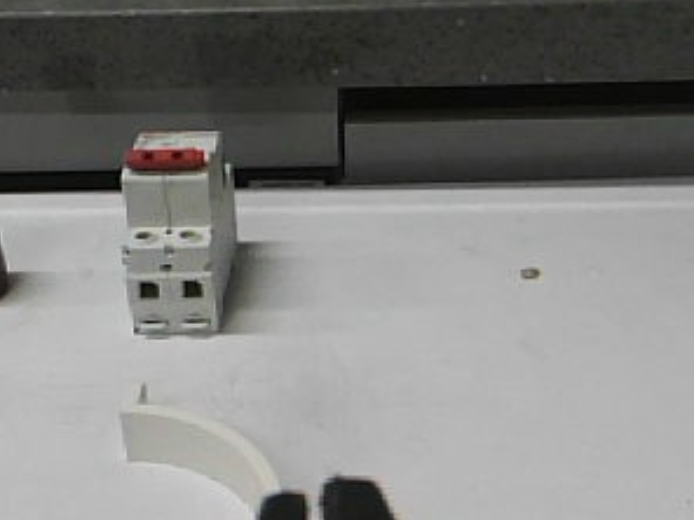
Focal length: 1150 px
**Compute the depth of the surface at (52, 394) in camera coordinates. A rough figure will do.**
44cm

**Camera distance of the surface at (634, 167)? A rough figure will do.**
58cm

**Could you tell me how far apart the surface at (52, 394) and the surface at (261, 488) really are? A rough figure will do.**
12cm

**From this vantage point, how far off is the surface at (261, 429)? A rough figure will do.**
41cm

